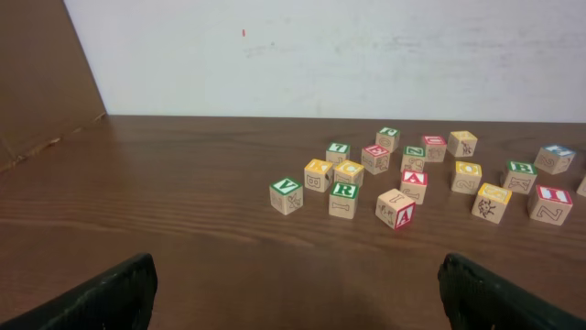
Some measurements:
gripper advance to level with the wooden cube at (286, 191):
23 centimetres
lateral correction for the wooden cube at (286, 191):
Left
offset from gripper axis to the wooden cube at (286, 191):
Left 1 centimetre, down 11 centimetres
